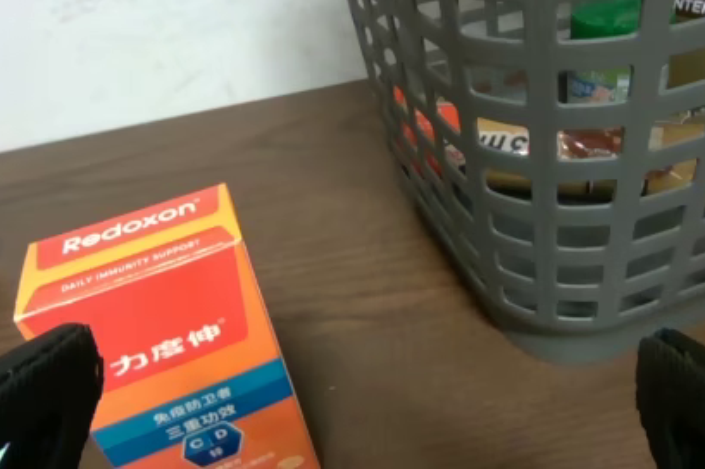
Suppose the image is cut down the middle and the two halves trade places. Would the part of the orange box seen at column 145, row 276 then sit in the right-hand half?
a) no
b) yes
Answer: b)
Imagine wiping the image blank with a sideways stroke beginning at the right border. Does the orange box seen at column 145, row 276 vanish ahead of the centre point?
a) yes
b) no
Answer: b)
